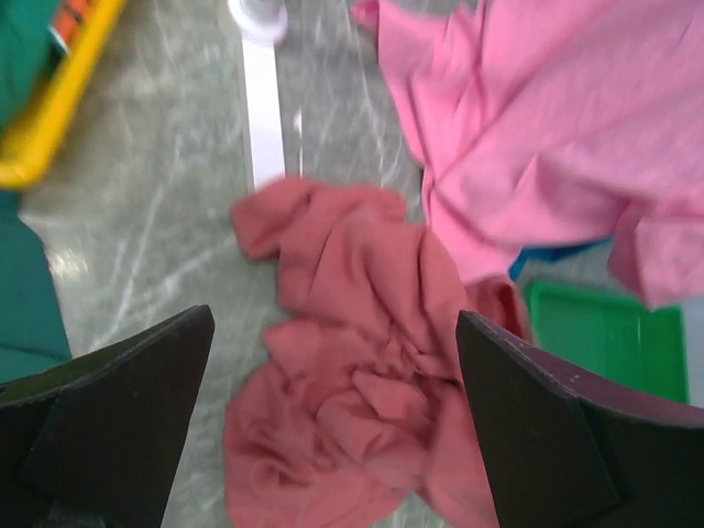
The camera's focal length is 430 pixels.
**Depth of the spot at pixel x=84, y=421 from the viewer?**
approximately 7.9 cm

**Does the spot at pixel x=523, y=454 fall at a range of less than 4 cm from the camera? (Y/N)**
N

**Can you tell me whether the spot at pixel x=135, y=286 or the spot at pixel x=132, y=451 is closer to the camera?**
the spot at pixel x=132, y=451

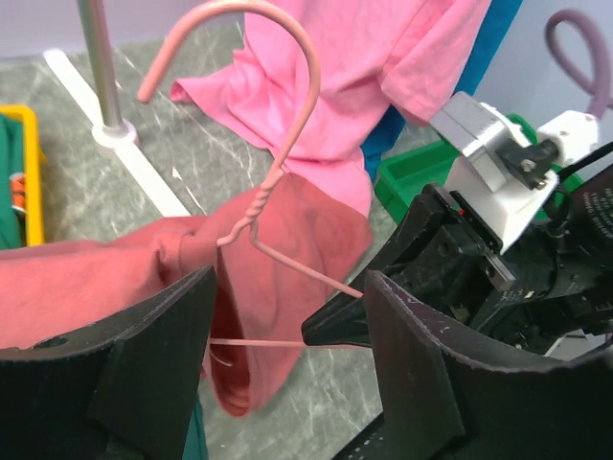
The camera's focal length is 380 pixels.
**Depth of the spot at pixel x=21, y=85 from the viewer?**
approximately 54.7 cm

**Does the spot at pixel x=415, y=145 fall at a range of less than 100 cm from the camera? (Y/N)**
Y

**Can you tell me whether the spot at pixel x=564, y=410 or the spot at pixel x=315, y=18 is closer to the camera?**
the spot at pixel x=564, y=410

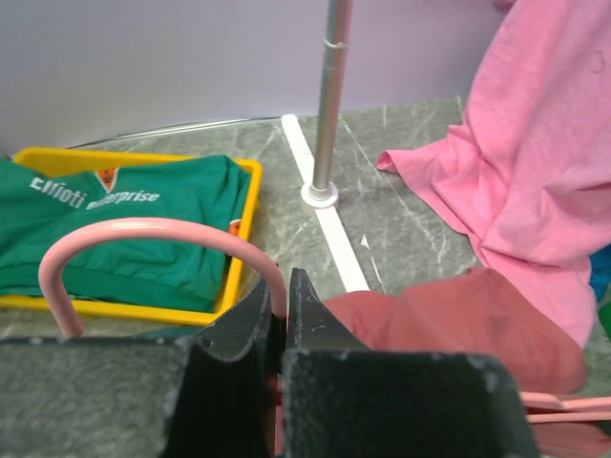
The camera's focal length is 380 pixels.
**Depth of the spot at pixel x=568, y=367 from the viewer?**
approximately 40.6 cm

**Does the spot at pixel x=149, y=48 fall at a range of less than 80 cm from the camera? (Y/N)**
Y

**Can you tell me whether the spot at pixel x=91, y=56 or the spot at pixel x=358, y=281 is closer to the camera?**
the spot at pixel x=358, y=281

